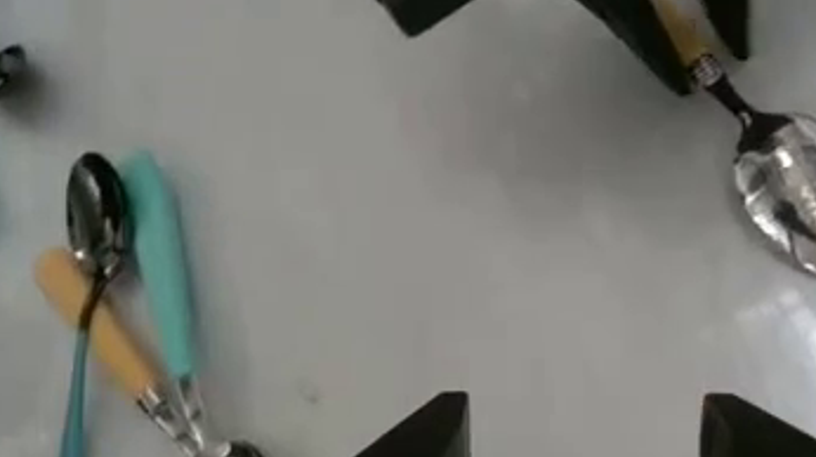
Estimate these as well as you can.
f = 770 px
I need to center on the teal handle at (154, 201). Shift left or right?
Left.

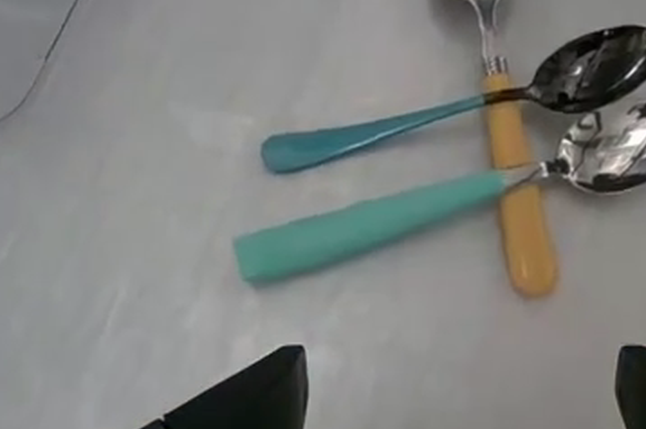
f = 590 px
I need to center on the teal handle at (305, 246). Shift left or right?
Left.

